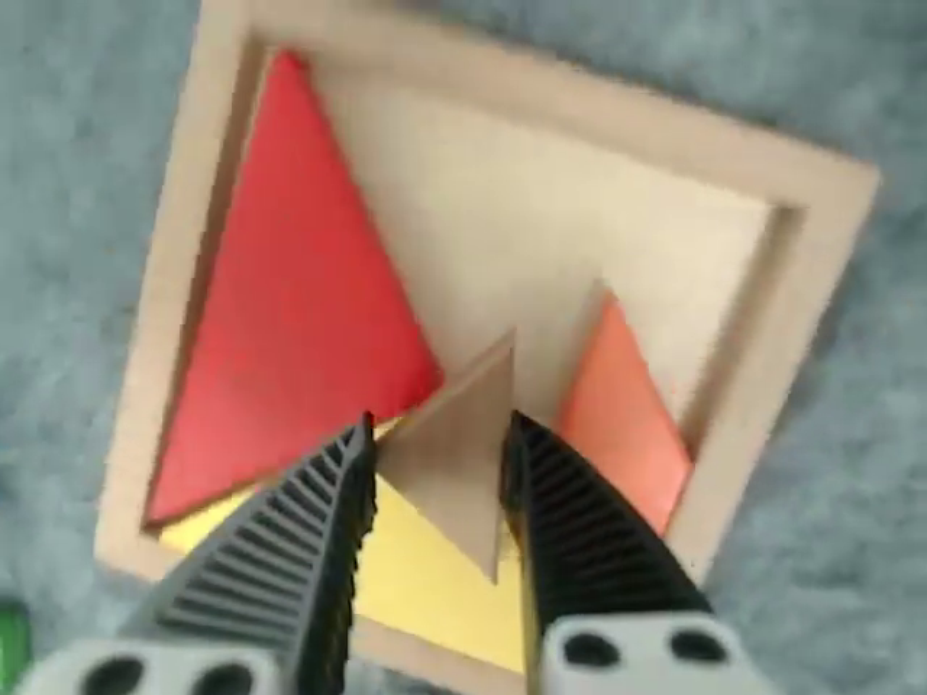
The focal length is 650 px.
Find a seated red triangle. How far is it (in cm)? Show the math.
Position in the image: (303, 333)
Endpoints: (207, 286), (428, 349)
Span in the image = sqrt((428 - 207)**2 + (349 - 286)**2) = 230 px
Real span ~ 4.5 cm
Depth = focal length * real span / span in the image = 650 * 4.5 / 230 = 12.7 cm
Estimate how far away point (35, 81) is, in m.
0.133
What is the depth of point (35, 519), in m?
0.154
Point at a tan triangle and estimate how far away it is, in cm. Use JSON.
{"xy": [461, 477], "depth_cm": 12.1}
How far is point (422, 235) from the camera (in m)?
0.127
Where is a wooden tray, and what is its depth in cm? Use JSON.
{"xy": [813, 291], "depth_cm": 11.3}
